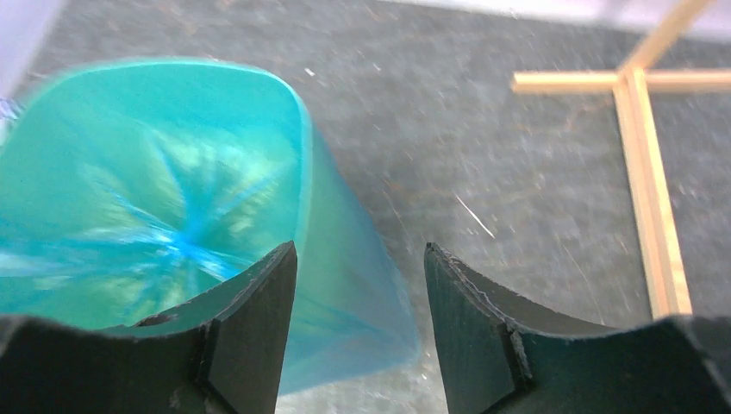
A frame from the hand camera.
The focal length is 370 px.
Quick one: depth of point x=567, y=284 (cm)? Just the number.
42.5
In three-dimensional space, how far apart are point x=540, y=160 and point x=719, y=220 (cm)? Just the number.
20.7
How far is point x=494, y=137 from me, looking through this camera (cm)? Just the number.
48.5
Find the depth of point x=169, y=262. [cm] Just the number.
30.1
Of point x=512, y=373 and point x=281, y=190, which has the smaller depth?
point x=512, y=373
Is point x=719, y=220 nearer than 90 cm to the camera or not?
yes
